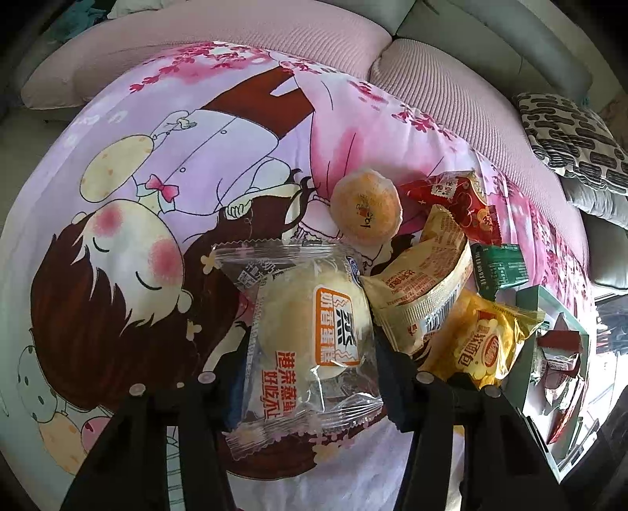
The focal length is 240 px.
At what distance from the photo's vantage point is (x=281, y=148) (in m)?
0.153

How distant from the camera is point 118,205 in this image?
0.114 metres

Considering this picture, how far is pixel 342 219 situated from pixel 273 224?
4.4 centimetres

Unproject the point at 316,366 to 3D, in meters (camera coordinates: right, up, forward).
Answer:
(0.001, -0.035, 0.082)

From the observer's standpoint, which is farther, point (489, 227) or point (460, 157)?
point (460, 157)

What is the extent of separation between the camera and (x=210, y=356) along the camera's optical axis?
0.387ft

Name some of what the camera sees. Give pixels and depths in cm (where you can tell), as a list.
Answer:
- cartoon-print cloth (156, 196): 12.3 cm
- clear-wrapped steamed cake (314, 326)
- round orange cake (367, 204): 13.7 cm

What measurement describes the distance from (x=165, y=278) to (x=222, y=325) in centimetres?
4.4

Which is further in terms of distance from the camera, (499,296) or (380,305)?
(499,296)

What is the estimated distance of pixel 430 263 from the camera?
0.403ft

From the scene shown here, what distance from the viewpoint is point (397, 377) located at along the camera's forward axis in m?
0.076

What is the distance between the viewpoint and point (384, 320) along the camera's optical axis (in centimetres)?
10.9

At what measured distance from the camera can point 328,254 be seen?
11.6 cm

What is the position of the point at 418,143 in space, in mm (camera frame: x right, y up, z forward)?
(105, 127, 201)

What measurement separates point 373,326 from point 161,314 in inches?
4.50

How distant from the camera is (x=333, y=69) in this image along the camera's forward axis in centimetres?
21.9

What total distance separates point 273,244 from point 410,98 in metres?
0.321

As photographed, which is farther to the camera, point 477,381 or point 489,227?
point 489,227
